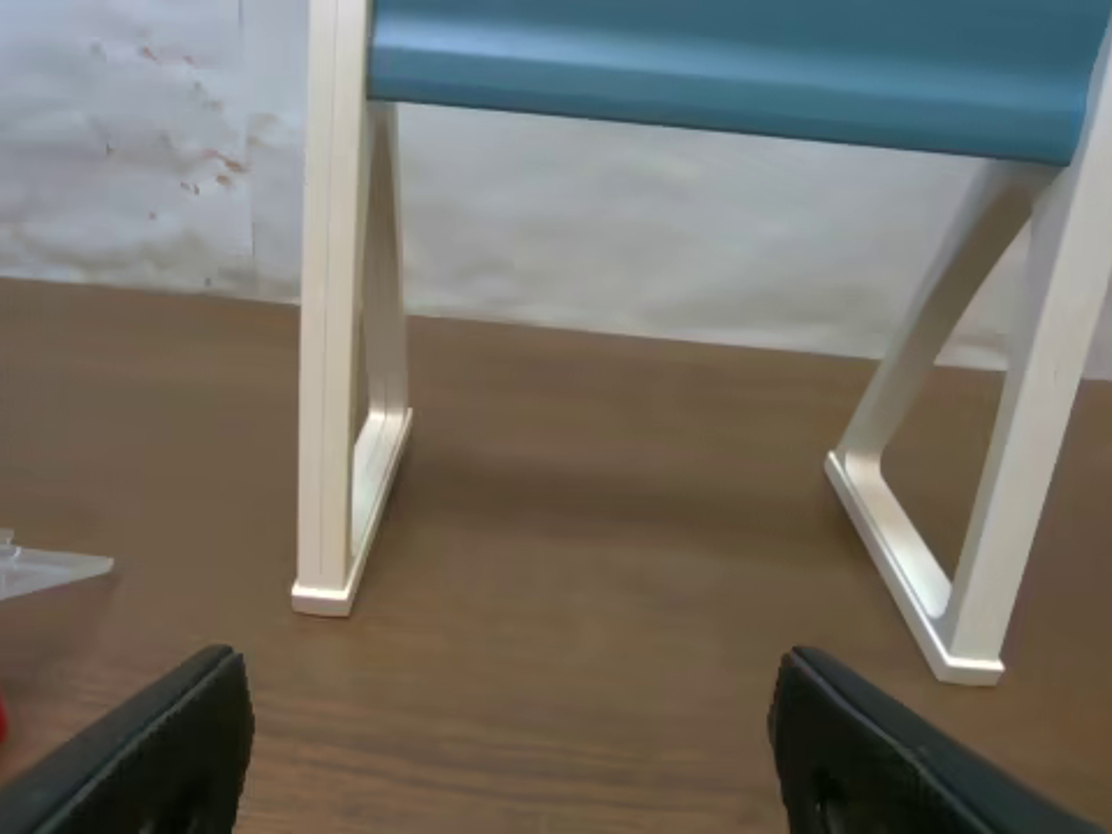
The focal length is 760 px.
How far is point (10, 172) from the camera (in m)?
0.588
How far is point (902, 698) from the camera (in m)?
0.321
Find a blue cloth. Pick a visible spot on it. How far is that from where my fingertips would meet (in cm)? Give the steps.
Where the fingertips would meet: pixel (512, 691), depth ≈ 9.7 cm
Blue cloth: pixel (948, 77), depth ≈ 26.6 cm
Ahead = object depth - fingertip depth = 26.6 - 9.7 = 16.9 cm
Right of the fingertips ≈ 15.5 cm
Down from the fingertips ≈ -15.7 cm
Total distance = √(ahead² + right² + down²) = √(16.9² + 15.5² + (-15.7)²) = 27.8 cm
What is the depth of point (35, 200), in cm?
59.7
